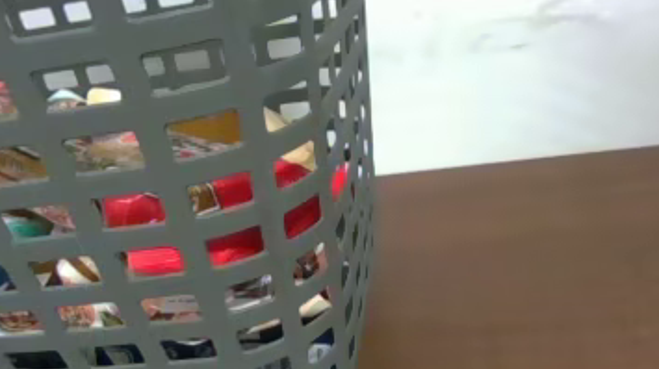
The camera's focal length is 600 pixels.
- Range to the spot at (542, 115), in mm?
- 589 mm.
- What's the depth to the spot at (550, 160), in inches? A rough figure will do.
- 23 in.
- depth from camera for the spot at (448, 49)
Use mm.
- 576 mm.
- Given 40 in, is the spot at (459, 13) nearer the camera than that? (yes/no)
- Yes.
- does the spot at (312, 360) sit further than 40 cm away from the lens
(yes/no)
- No.
